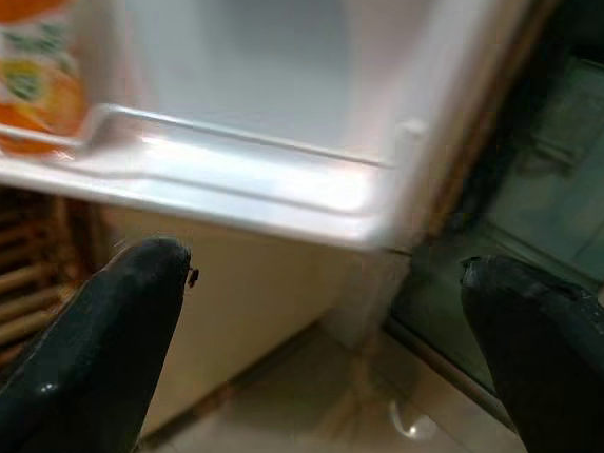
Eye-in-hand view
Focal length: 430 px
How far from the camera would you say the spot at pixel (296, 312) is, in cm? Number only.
91.0
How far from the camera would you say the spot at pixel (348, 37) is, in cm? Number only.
23.8
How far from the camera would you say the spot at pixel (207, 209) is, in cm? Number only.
23.5
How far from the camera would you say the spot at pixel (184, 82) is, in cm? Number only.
25.9
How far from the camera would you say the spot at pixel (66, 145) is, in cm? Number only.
23.9
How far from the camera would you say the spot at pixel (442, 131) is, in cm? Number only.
21.8
